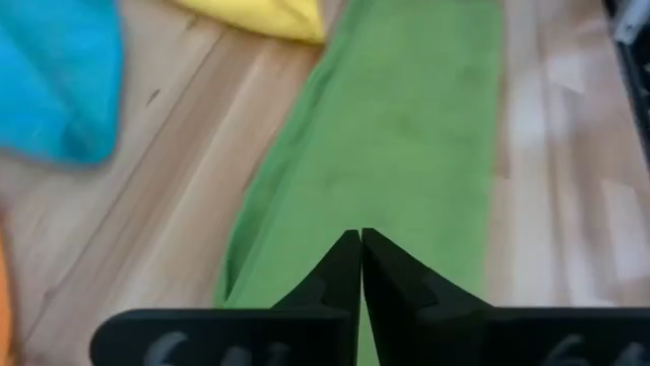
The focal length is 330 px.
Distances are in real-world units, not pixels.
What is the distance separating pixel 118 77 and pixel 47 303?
0.479 ft

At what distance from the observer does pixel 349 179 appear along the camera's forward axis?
0.229m

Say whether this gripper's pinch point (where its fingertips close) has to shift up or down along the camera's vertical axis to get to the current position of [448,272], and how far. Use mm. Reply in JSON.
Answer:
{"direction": "down", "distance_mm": 37}

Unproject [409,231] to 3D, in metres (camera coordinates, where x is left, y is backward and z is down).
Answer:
(-0.055, -0.221, 0.030)

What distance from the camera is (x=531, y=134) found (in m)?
0.291

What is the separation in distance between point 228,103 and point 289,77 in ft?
0.179

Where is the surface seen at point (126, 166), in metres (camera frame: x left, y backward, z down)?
(0.123, -0.200, -0.012)

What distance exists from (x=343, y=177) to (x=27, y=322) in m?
0.185

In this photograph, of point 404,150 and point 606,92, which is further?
point 606,92

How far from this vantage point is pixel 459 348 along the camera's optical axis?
0.042 m

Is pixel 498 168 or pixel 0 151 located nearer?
pixel 0 151

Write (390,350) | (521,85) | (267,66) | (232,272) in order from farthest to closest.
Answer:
(521,85) → (267,66) → (232,272) → (390,350)

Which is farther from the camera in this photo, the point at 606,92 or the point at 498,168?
the point at 606,92

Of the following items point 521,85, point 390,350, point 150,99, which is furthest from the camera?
point 521,85

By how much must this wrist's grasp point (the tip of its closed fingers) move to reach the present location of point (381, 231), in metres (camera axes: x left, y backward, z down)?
(-0.025, -0.107, 0.011)

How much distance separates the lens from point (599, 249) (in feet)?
0.819

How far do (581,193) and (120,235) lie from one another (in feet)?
1.116

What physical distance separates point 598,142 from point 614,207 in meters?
0.069

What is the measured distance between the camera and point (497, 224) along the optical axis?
9.43 inches

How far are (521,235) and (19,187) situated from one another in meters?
0.321

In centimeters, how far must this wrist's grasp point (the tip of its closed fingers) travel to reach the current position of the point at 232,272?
10.4

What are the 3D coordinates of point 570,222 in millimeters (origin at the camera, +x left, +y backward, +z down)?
(-190, -256, 28)

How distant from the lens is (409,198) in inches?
9.18

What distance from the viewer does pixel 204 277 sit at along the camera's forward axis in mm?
181

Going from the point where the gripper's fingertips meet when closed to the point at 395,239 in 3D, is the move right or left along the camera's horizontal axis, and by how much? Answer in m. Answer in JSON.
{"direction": "right", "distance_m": 0.034}

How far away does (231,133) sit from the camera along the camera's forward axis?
226 mm

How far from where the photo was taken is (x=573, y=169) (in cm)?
28.3
